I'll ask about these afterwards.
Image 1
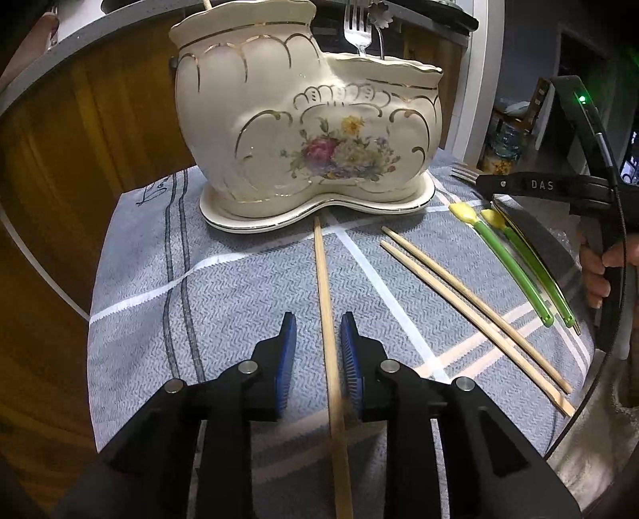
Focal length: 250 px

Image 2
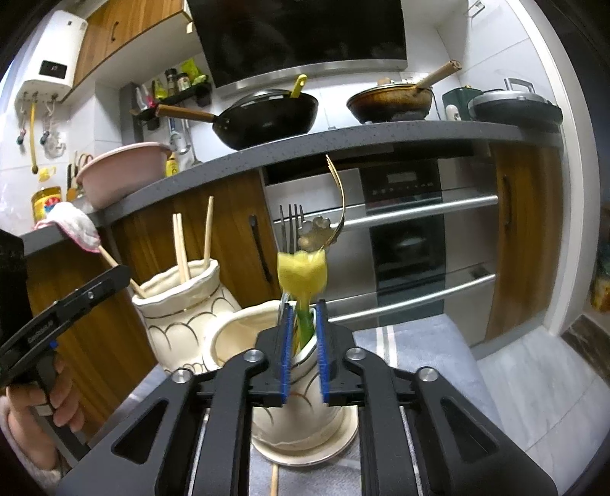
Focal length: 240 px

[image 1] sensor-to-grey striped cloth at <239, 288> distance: 14.7 cm
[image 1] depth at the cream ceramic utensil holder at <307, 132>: 11.6 cm
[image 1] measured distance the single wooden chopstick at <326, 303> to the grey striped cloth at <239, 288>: 5.4 cm
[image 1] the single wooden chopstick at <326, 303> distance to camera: 13.9 cm
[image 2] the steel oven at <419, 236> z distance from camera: 49.7 cm
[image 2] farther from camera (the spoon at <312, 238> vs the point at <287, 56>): The point at <287, 56>
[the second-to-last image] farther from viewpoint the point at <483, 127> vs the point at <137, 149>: The point at <483, 127>
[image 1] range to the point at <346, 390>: 10.7 cm
